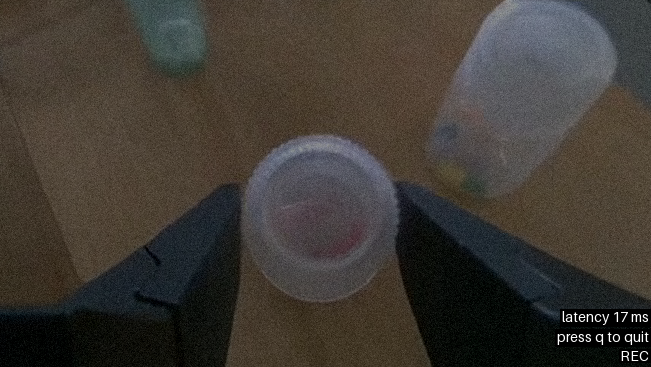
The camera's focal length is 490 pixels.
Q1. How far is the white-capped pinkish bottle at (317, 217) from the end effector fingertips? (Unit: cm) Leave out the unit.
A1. 1.2

